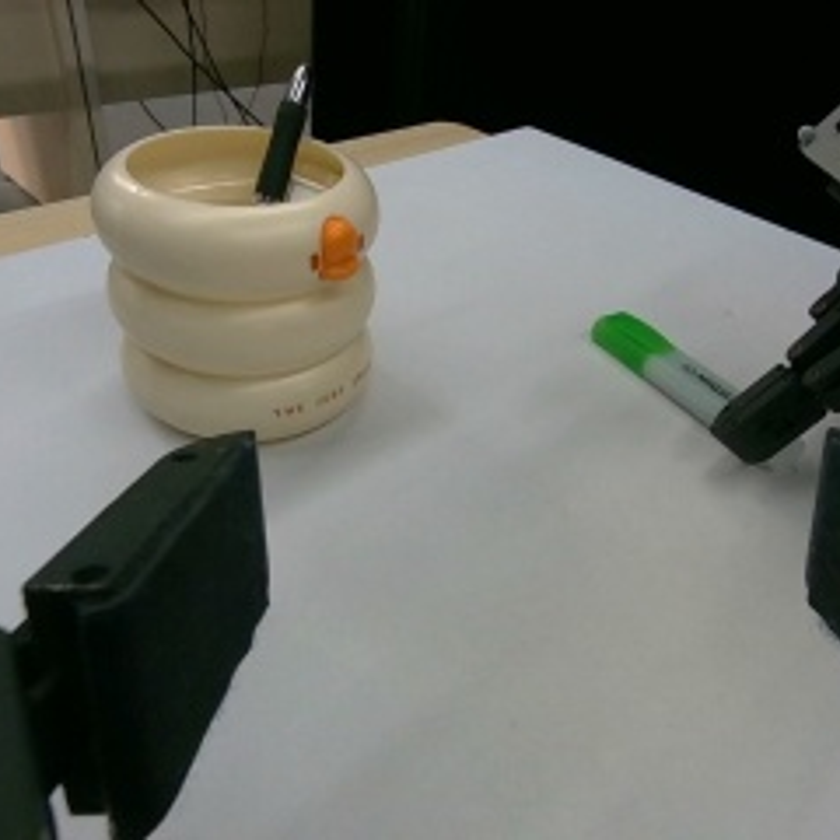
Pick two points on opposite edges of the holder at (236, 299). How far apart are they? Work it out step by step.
True size ≈ 9.6 cm
Opposite edges: (111, 291), (373, 274)
Apparent size = sqrt((373 - 111)^2 + (291 - 274)^2) = 263 px
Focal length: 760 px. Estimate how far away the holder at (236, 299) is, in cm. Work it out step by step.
Depth = focal length * true size / apparent size = 760 * 9.6 / 263 = 27.7 cm
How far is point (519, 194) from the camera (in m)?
0.553
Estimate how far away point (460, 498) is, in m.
0.297
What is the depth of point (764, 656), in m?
0.256
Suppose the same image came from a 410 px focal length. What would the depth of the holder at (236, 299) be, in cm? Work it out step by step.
Depth = focal length * true size / apparent size = 410 * 9.6 / 263 = 15.0 cm
